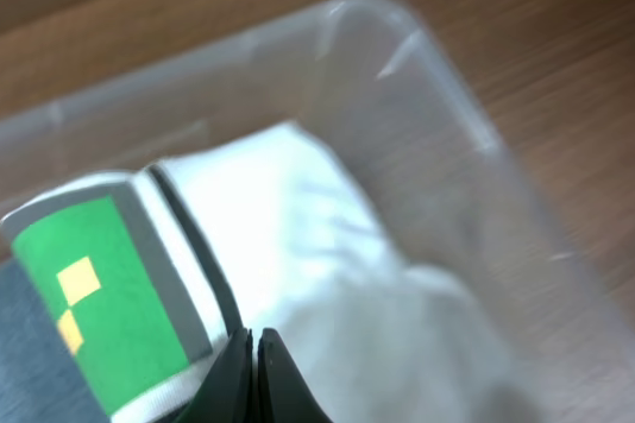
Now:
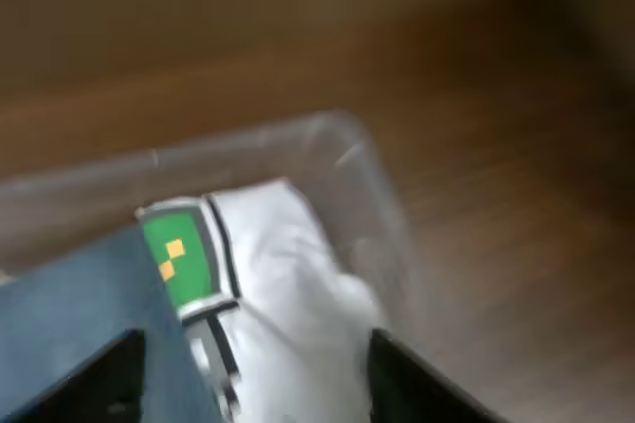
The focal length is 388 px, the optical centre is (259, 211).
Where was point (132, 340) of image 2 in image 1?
on the gripper
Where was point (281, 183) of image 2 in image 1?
[287, 127]
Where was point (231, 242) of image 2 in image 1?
[205, 247]
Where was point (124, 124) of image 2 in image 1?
[57, 80]
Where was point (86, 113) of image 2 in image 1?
[2, 73]
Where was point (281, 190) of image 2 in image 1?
[288, 138]
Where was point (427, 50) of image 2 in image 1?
out of view
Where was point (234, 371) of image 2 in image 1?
out of view
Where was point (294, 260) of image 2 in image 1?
[333, 262]
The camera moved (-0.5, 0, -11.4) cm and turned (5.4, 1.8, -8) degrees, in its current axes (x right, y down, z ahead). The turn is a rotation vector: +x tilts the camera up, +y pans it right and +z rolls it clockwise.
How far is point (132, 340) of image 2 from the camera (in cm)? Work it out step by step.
Same point in image 1: it moves with the camera, so can't triangulate
Estimated depth ≈ 8.3 cm
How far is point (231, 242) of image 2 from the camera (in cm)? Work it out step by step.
Same point in image 1: (205, 247)
Lens distortion: small
Corrected for the turn = (205, 247) rotated by (-5.4, -1.8, 8) degrees = (185, 276)
Parallax in x = 185 − 231 = -46 px
Pixels from centre = 185 − 259 = -74 px
Depth = (focal length × move right − pixels from centre × move ahead) / parallax = (388 × (-0.5) − (-74) × (-11.4)) / (-46) = (-194 − 843.6) / (-46) = -1037.6 / (-46) = 22.6 cm
